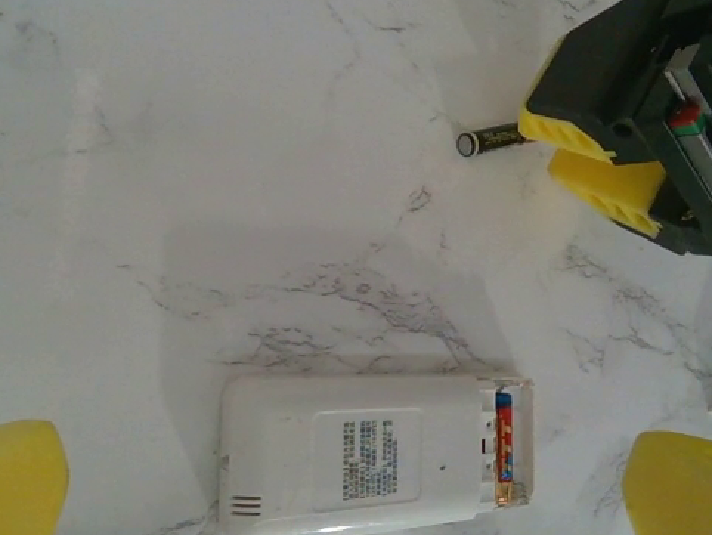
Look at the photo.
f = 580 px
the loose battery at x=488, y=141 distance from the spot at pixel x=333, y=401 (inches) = 5.1
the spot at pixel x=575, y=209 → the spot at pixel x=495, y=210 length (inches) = 1.9
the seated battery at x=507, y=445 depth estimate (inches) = 8.9
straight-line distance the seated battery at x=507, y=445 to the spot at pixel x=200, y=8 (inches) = 7.8
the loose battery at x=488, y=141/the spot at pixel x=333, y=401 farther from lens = loose battery at x=488, y=141
